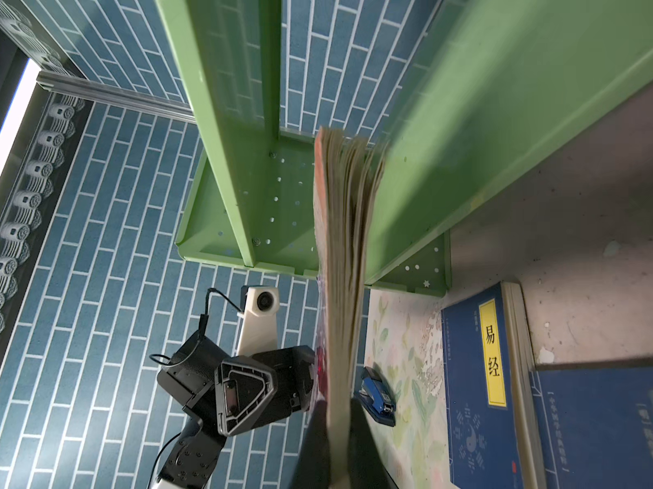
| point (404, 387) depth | 45.7 cm |
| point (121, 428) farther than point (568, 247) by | 41.1 cm |
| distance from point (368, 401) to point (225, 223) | 41.3 cm |
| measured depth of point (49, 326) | 65.8 cm |
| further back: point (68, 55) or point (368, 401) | point (68, 55) |
